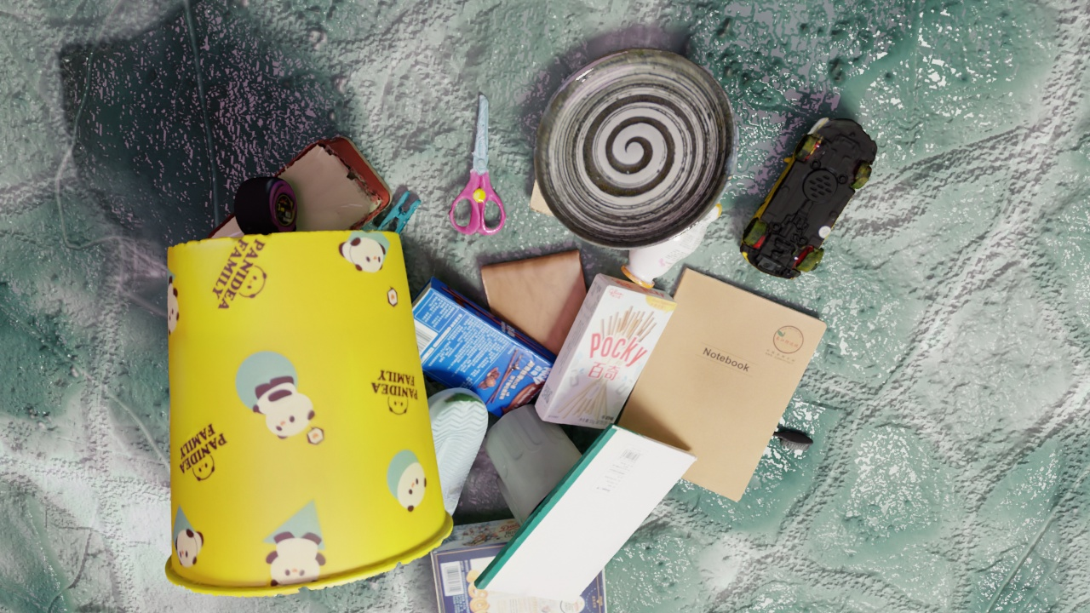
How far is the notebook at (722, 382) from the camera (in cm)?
78.4
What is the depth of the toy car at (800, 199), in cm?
70.6
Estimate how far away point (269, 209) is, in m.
0.673
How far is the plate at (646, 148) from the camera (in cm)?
68.3
